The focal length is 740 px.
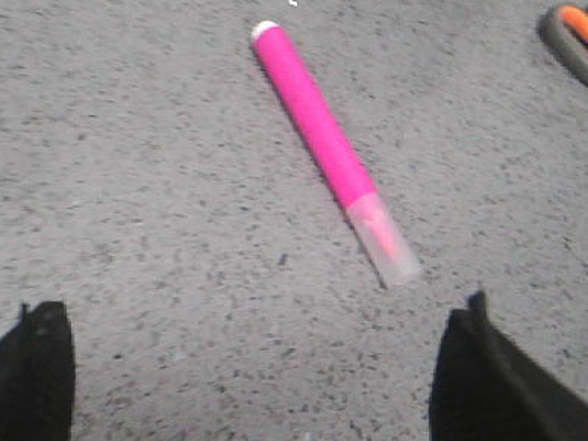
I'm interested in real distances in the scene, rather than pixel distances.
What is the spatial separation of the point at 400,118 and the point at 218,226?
10.8cm

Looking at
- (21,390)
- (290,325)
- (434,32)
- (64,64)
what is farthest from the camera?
(434,32)

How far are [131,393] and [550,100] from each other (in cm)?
25.2

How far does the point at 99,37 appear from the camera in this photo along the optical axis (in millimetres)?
310

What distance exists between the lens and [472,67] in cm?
37.2

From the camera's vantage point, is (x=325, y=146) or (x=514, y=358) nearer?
(x=514, y=358)

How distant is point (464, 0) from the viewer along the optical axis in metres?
0.398

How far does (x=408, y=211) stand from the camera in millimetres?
312

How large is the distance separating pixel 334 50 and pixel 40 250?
16.9cm

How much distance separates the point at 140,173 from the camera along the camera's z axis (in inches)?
11.08

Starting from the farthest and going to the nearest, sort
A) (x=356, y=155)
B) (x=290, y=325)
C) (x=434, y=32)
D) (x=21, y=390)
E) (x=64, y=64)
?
(x=434, y=32)
(x=356, y=155)
(x=64, y=64)
(x=290, y=325)
(x=21, y=390)

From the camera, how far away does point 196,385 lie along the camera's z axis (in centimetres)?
24.8

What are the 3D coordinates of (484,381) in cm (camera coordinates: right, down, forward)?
(2.4, 2.0, 9.8)

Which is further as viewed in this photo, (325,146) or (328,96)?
(328,96)

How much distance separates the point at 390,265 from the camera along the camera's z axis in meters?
0.283

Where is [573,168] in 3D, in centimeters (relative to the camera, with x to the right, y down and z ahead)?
(13.0, -2.5, 35.6)

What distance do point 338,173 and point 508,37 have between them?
0.514ft

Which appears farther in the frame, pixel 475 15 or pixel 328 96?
pixel 475 15

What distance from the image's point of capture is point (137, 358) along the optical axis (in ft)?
0.807

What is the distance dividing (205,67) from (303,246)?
0.093 meters

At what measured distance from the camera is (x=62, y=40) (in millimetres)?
303

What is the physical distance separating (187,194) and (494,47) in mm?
194

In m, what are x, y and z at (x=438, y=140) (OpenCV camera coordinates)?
(0.065, -0.036, 0.339)
